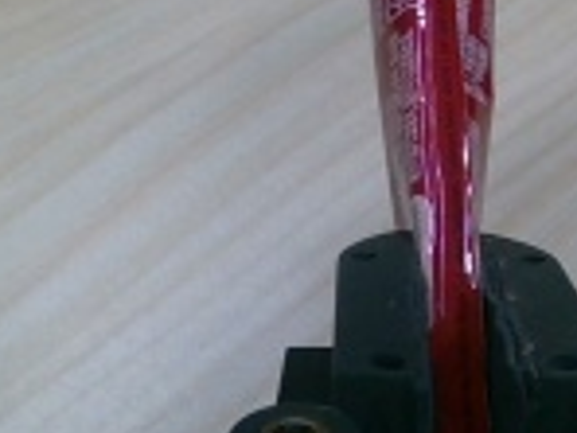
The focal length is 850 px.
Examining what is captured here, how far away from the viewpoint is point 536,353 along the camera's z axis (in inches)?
3.13

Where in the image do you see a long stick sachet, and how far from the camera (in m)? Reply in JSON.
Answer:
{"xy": [438, 91], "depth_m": 0.103}

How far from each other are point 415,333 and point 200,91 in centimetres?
12.4

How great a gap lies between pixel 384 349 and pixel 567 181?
11.6 centimetres

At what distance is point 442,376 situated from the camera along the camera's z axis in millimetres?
90

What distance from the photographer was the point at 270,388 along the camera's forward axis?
156mm

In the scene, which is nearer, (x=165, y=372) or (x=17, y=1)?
(x=165, y=372)

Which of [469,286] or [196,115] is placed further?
[196,115]

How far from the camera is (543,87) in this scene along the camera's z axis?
199 mm

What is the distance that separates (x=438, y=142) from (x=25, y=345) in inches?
3.76

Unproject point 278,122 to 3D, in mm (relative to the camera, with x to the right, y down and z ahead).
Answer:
(-2, -21, 192)

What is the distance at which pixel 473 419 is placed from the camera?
88 millimetres

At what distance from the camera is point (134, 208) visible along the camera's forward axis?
0.179 metres

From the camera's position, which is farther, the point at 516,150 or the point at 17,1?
the point at 17,1

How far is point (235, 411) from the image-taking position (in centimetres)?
15.4

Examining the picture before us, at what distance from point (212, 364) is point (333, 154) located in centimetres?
5.6

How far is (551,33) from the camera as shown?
209mm

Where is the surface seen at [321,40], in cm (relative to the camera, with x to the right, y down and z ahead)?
(0.9, -4.2, 20.7)
